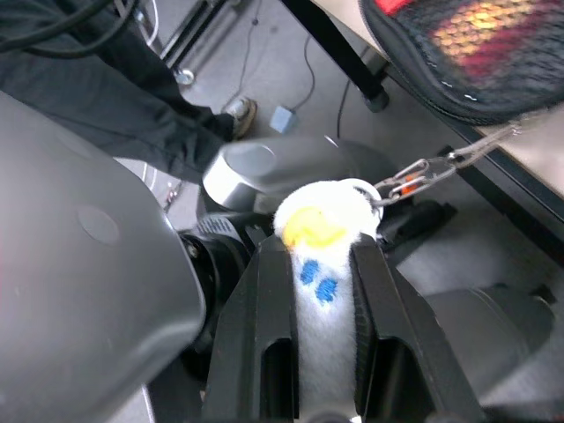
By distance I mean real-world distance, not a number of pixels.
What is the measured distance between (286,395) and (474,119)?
0.496 ft

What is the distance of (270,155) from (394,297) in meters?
0.293

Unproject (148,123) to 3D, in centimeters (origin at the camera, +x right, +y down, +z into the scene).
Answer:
(-31.4, -21.3, 84.0)

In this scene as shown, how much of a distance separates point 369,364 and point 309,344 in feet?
0.041

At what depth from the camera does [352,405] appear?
0.072 metres

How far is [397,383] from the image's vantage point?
6.3cm

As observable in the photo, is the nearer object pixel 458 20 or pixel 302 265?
pixel 302 265

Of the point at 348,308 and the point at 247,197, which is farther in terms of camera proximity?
the point at 247,197

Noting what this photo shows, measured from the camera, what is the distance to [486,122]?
0.156m

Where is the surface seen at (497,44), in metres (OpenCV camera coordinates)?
(0.100, -0.076, 0.157)

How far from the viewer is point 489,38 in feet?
0.524

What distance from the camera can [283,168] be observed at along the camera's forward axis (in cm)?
34.6

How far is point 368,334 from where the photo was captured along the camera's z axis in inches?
2.48

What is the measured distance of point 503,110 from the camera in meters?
0.151

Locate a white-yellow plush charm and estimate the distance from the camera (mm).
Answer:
(321, 247), 79 mm

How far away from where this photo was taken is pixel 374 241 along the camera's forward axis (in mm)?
86

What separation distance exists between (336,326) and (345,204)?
1.37 inches

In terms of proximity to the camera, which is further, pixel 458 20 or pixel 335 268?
pixel 458 20
